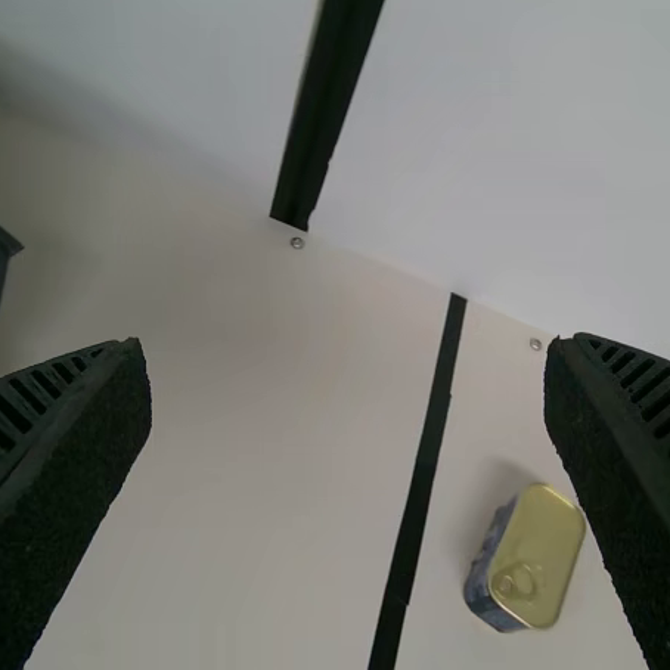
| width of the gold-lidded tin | 6.4 centimeters. |
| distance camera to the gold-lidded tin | 40.0 centimeters. |
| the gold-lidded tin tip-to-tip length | 10.7 centimeters. |
